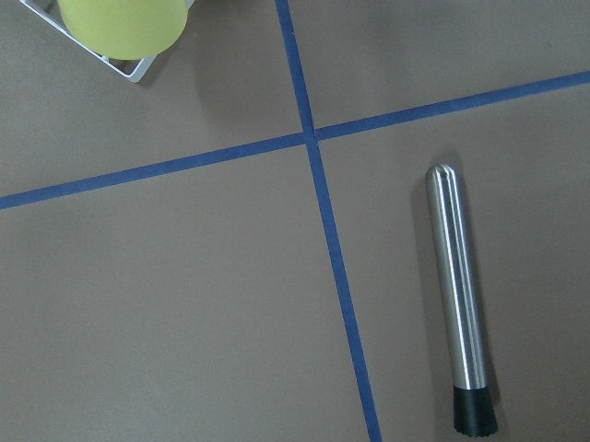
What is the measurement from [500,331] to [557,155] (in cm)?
15.1

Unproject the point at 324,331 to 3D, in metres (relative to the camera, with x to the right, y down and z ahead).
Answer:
(0.023, 0.088, 0.350)

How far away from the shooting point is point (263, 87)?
1.136ft

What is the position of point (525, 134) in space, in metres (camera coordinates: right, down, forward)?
(0.186, -0.072, 0.347)

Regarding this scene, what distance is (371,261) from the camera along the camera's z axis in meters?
0.349

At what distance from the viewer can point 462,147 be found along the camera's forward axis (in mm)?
348

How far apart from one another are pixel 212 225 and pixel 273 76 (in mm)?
130

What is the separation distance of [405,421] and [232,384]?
14.4 centimetres

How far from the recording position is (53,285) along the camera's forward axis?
0.349 meters

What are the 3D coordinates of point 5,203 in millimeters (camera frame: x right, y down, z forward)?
(-236, -17, 348)

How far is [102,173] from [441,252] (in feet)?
0.912

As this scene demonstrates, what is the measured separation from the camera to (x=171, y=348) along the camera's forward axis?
0.350 metres

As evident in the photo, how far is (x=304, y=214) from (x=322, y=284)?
0.060m

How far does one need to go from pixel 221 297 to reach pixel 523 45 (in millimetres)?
319

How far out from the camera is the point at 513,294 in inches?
13.76

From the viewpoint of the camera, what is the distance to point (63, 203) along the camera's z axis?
348 mm

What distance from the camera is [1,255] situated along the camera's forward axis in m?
0.349

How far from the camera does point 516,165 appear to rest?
0.348 metres
